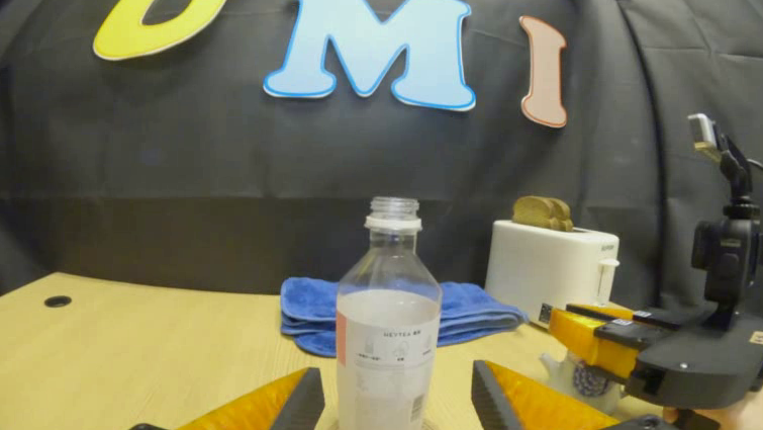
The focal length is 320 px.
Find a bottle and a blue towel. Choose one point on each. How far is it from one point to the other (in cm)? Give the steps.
Bottle: pixel (390, 292), depth ~ 16.6 cm
Blue towel: pixel (475, 316), depth ~ 43.2 cm
Offset across the image ~ 15.7 cm
Depth offset = 43.2 - 16.6 = 26.6 cm
Distance = sqrt(offset across the image**2 + depth offset**2) = sqrt(15.7**2 + 26.6**2) = 30.9 cm
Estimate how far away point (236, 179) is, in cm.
51.6
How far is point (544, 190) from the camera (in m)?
0.644
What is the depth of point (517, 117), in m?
0.608
